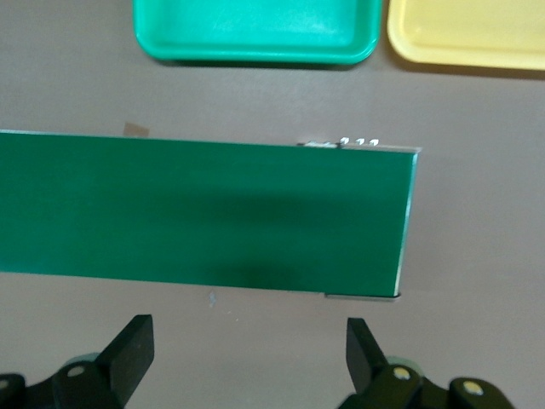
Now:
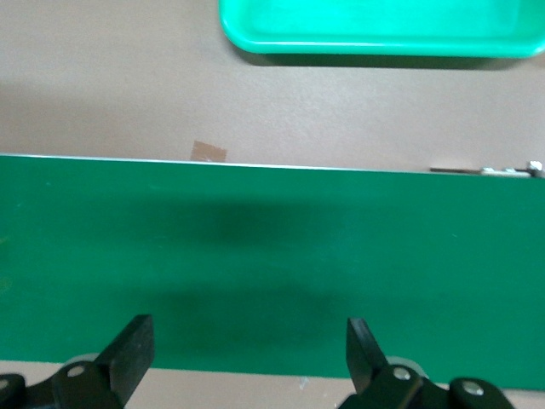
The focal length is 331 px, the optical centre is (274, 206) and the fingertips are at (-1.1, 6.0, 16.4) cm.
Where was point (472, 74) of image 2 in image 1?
[324, 73]
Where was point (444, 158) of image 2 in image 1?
[304, 133]
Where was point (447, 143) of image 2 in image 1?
[306, 123]
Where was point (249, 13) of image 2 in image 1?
[159, 27]
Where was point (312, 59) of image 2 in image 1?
[206, 63]
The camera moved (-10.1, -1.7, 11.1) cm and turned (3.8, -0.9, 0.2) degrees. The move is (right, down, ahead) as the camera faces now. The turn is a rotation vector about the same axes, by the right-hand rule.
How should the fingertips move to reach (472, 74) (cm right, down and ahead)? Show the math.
In image 1: (324, 73)
Lens distortion: small
Without the rotation = (324, 73) rotated by (-3.8, 0.9, -0.2) degrees = (328, 97)
Disparity in x = 328 - 472 = -144 px
Pixels from centre = 328 - 274 = 54 px
Depth = (focal length × move right - pixels from centre × move ahead) / disparity = (331 × (-10.1) - 54 × 11.1) / (-144) = (-3343.1 - 599.4) / (-144) = -3942.5 / (-144) = 27.4 cm
Right of the camera ≈ 16.6 cm
Down from the camera ≈ -11.0 cm
Offset = (right, down, depth) - fingertips = (16.6, -11.0, 27.4) - (-1.1, 6.0, 16.4) = (17.7, -17.0, 11.0) cm
Would the fingertips close on that exact spot? no
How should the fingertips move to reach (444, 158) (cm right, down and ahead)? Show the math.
In image 1: (304, 133)
Lens distortion: small
Without the rotation = (304, 133) rotated by (-3.8, 0.9, -0.2) degrees = (309, 156)
Disparity in x = 309 - 444 = -135 px
Pixels from centre = 309 - 274 = 35 px
Depth = (focal length × move right - pixels from centre × move ahead) / disparity = (331 × (-10.1) - 35 × 11.1) / (-135) = (-3343.1 - 388.5) / (-135) = -3731.6 / (-135) = 27.6 cm
Right of the camera = (x - centre x) × depth / focal length = (444 - 274) × 27.6 / 331 = 14.2 cm
Down from the camera = (y - centre y) × depth / focal length = (158 - 206) × 27.6 / 331 = -4.0 cm
Offset = (right, down, depth) - fingertips = (14.2, -4.0, 27.6) - (-1.1, 6.0, 16.4) = (15.3, -10.0, 11.2) cm
Would the fingertips close on that exact spot? no
